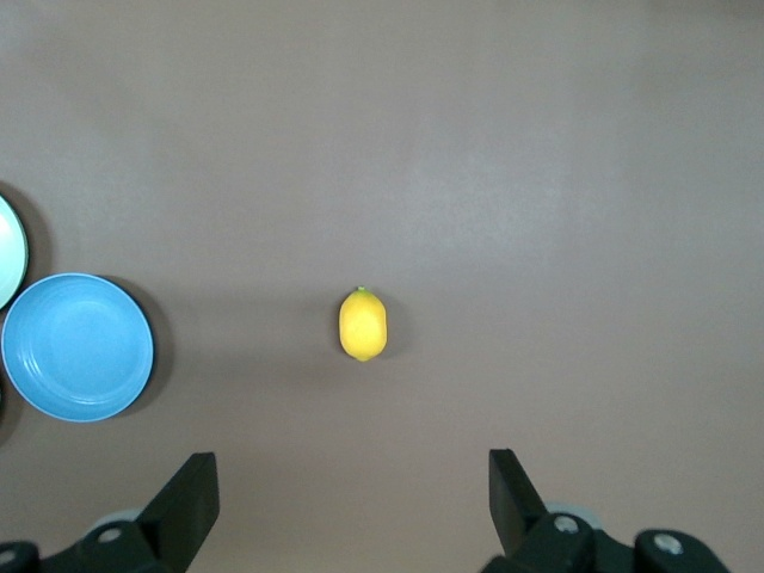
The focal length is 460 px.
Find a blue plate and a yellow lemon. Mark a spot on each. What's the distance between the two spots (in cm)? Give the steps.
Blue plate: at (78, 346), depth: about 60.9 cm
Yellow lemon: at (363, 325), depth: about 54.6 cm
Offset across the image: about 38.4 cm
Depth offset = 60.9 - 54.6 = 6.3 cm
Straight-line distance = sqrt(offset across the image^2 + depth offset^2) = sqrt(38.4^2 + 6.3^2) = 38.9 cm
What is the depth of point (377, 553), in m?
0.640
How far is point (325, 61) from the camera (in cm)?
58.6
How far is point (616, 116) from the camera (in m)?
0.586
